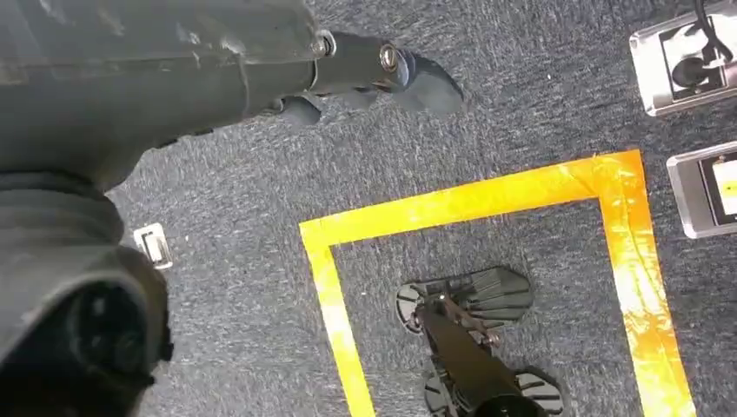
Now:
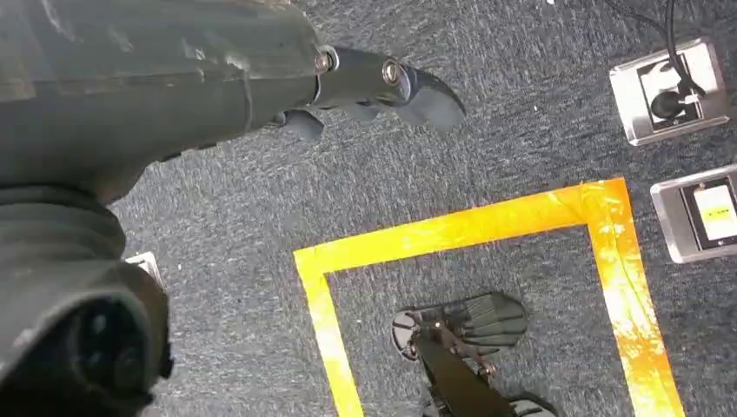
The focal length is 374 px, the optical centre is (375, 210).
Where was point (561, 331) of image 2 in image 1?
[567, 306]
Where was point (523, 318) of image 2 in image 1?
[529, 292]
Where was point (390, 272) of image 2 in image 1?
[396, 244]
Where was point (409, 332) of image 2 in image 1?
[414, 304]
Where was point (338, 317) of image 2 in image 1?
[343, 289]
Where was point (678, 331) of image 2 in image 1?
[687, 308]
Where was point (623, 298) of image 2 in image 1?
[632, 273]
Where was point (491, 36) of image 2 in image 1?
[505, 0]
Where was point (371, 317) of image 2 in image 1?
[376, 290]
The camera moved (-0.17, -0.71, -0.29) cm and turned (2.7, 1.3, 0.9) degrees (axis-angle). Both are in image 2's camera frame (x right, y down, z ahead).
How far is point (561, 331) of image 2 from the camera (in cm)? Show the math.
Match in image 1: (567, 306)
Lens distortion: small
Without the rotation = (567, 306) rotated by (-2.7, -1.3, -0.9) degrees = (560, 321)
Parallax in y = 321 − 331 = -10 px
Pixels from centre = 321 − 210 = 111 px
Depth = (focal length × move down − pixels from centre × move ahead) ÷ parallax = (374 × (-0.71) − 111 × (-0.29)) ÷ (-10) = (-265.54 − (-32.19)) ÷ (-10) = -233.35 ÷ (-10) = 23.3 cm
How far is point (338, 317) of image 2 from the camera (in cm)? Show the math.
Match in image 1: (343, 289)
Lens distortion: small
Without the rotation = (343, 289) rotated by (-2.7, -1.3, -0.9) degrees = (335, 308)
Parallax in y = 308 − 317 = -9 px, too small to triangulate
Estimated depth ≈ 28.4 cm
